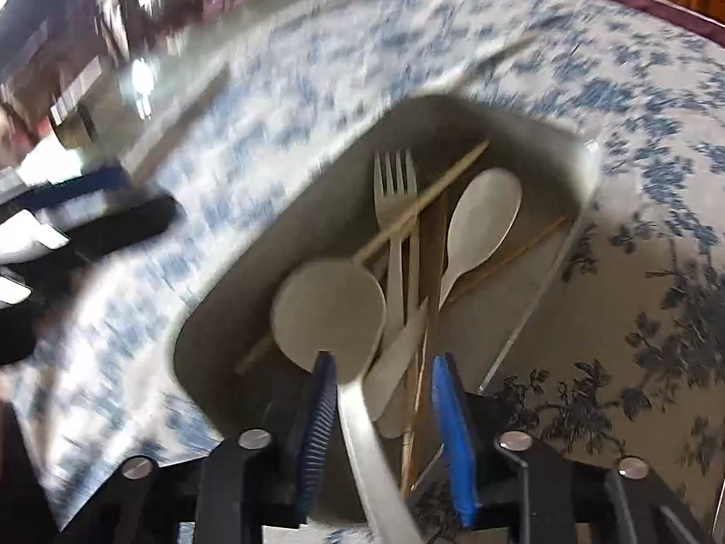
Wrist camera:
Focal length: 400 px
How much is the width of the white spoon located at x=484, y=215? Reply in plain English.
Answer:
Close to 1.1 in.
From this vantage point, how far off is the metal tray? Reply in plain English.
Answer:
It's about 8.4 in away.
